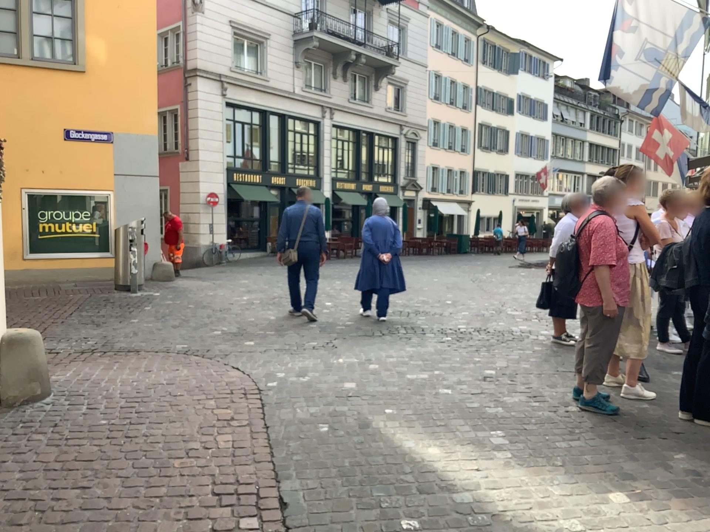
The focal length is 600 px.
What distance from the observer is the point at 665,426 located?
367 centimetres

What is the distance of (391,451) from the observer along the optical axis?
11.0 ft

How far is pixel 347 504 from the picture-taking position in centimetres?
279

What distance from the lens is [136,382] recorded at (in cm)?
457

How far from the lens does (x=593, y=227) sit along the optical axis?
3.87 meters

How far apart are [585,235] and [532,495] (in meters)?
1.86

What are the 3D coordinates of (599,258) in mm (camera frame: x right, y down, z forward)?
(1621, -56, 3861)

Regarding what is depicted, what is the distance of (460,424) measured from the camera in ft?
12.3

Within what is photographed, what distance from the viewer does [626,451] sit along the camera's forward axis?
130 inches

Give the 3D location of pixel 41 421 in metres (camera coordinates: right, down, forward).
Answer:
(-1.92, 0.97, 3.72)

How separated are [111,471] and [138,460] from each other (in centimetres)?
17

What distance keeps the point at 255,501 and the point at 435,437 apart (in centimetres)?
120

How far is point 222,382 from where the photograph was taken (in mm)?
4668

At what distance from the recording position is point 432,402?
4.18 metres

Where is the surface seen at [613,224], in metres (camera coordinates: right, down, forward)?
(1.72, -0.27, 3.88)

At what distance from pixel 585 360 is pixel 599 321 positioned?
0.30 m
